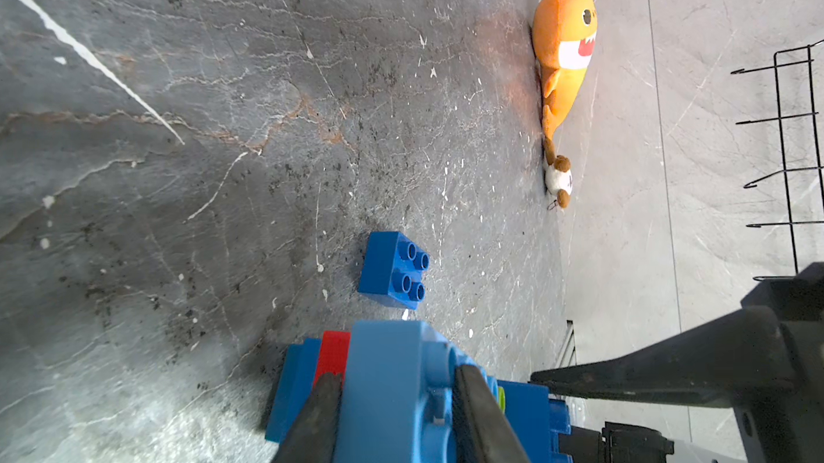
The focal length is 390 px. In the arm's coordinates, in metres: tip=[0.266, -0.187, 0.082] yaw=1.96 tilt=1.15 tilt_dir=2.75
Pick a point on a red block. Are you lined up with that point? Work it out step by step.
Red block: at (337, 339)
Spot straight below the gripper: (396, 396)
Offset right in the image ≈ 0.014 m (as if seen from straight overhead; perspective puts the point's pixel left of the landing spot)
Offset up in the image ≈ 0.008 m
Image right, in the arm's axes = (cos(yaw), sin(yaw)) = (cos(1.96), sin(1.96)) = (-0.379, 0.925)
Image up, in the arm's axes = (-sin(yaw), cos(yaw)) = (-0.925, -0.379)
Move = offset right × image right + offset up × image up = 0.014 × (-0.379, 0.925) + 0.008 × (-0.925, -0.379) = (-0.013, 0.010) m
Target = tip + move = (0.266, -0.187) + (-0.013, 0.010) = (0.253, -0.177) m
Distance to move = √((-0.013)² + 0.010²) = 0.016 m
Lined up (within 0.02 m)? 0.016 < 0.02, so yes
